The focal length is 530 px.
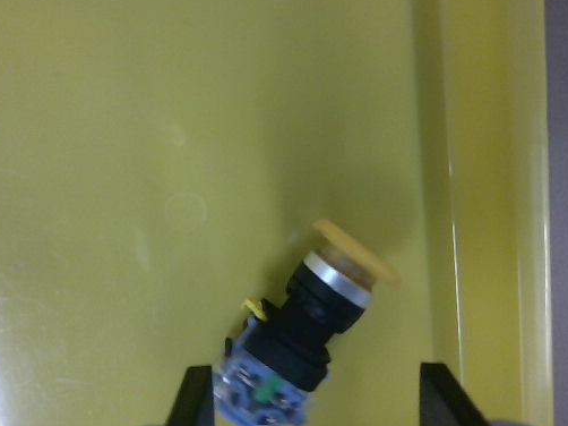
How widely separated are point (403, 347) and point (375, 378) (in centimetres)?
1.9

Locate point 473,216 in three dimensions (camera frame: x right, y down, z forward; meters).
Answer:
(0.077, 0.002, 0.215)

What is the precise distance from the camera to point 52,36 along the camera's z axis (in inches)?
7.52

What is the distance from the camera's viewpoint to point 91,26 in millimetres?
192

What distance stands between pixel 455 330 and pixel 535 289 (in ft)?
0.131

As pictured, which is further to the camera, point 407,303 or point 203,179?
point 407,303

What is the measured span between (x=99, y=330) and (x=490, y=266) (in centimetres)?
16.0

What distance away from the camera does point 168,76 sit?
0.199m

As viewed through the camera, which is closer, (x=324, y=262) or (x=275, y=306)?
(x=324, y=262)

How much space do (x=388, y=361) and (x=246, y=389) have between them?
0.070 metres

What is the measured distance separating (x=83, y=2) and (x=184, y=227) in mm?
92

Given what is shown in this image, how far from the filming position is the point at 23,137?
0.642ft

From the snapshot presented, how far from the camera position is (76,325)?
21.1 centimetres

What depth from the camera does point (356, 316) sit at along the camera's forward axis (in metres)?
0.196

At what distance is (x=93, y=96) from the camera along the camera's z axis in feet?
0.646

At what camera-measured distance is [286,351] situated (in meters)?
0.195

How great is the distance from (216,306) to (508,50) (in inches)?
5.87

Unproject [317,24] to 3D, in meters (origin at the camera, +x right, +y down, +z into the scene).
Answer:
(0.013, -0.073, 0.204)

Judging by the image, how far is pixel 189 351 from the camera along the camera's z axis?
21.9 cm

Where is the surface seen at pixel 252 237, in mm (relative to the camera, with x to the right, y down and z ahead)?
(-13, 10, 215)
